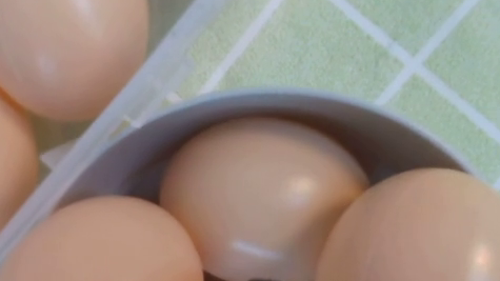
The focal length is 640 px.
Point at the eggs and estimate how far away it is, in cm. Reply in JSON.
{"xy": [257, 214], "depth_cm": 15.1}
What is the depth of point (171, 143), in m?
0.17
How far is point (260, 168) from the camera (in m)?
0.15
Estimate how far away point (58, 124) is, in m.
0.19
